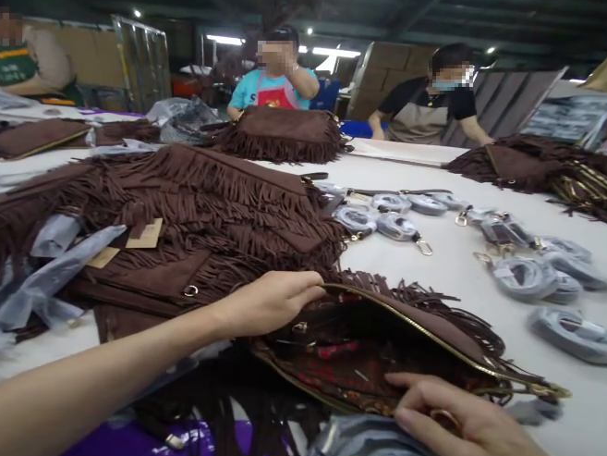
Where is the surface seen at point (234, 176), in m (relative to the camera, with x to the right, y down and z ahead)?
(-0.127, -0.125, 0.518)

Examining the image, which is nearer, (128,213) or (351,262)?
(128,213)

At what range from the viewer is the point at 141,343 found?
0.672 feet

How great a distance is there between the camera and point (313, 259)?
48.2cm

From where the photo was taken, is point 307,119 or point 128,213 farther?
point 307,119

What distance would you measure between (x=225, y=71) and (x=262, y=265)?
0.60m

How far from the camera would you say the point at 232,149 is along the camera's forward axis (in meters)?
0.98

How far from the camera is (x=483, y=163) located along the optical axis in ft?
3.98

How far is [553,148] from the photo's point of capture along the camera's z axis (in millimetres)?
1108

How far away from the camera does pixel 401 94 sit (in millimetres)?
1714

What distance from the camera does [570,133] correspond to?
2.40 metres

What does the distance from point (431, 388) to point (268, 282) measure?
17.8cm

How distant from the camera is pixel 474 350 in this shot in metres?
0.29

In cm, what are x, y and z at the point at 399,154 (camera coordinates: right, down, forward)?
(41.6, -43.1, 130.6)

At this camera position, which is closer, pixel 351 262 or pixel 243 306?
pixel 243 306

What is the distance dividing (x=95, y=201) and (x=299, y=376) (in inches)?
15.75

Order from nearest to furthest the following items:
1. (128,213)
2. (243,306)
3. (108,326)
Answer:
(243,306), (108,326), (128,213)

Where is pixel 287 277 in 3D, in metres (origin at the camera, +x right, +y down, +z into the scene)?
(-0.018, 0.066, 0.292)

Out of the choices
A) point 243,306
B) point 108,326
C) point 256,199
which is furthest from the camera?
point 256,199

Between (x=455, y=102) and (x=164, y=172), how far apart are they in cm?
182.6

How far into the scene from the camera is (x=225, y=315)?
24.5cm

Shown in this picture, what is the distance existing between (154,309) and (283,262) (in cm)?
19.0

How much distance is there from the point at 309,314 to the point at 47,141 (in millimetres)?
960
